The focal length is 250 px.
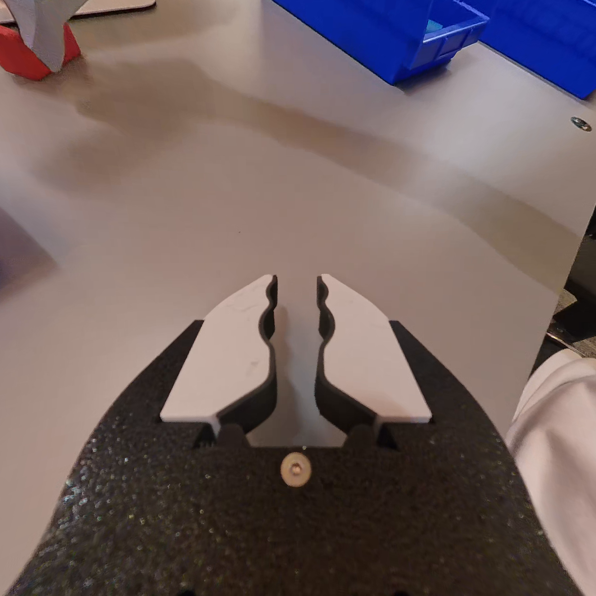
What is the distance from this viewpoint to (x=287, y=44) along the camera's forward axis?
332 mm

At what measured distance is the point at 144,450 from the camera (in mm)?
56

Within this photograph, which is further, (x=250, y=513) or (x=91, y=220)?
(x=91, y=220)

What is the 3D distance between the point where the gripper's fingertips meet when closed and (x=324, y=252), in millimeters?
67

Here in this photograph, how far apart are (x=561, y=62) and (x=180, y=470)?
86.3cm

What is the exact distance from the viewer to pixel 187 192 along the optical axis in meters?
0.20

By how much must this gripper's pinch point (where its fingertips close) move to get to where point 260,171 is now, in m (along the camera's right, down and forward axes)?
(-0.033, -0.104, 0.083)

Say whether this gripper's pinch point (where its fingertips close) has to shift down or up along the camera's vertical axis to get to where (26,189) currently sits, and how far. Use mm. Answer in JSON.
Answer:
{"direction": "up", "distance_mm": 65}

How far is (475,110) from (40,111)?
49.6cm

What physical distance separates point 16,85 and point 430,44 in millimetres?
428

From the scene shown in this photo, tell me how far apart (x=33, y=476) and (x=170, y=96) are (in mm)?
310

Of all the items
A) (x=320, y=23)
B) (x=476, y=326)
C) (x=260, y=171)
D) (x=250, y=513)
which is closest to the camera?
(x=250, y=513)

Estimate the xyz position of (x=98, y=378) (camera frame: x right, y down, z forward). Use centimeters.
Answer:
(-10.9, 4.4, 13.7)

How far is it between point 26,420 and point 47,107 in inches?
9.82

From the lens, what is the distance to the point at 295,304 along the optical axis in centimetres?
17.8

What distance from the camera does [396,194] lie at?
246 millimetres

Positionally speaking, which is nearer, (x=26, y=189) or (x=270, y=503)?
(x=270, y=503)

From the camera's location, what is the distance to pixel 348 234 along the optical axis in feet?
0.70

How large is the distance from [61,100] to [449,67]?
51.7cm

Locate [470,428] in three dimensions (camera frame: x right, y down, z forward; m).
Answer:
(0.041, 0.031, 0.060)

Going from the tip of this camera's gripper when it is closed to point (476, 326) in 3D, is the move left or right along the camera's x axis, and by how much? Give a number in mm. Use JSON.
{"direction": "right", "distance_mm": 141}

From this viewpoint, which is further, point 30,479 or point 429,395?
point 30,479

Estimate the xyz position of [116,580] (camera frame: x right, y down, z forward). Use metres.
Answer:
(-0.027, 0.042, 0.037)

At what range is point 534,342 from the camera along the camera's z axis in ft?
0.66

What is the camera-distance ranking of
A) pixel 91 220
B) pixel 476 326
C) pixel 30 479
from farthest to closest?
pixel 476 326, pixel 91 220, pixel 30 479

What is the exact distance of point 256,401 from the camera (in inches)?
2.69

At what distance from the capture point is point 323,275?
12.2 centimetres
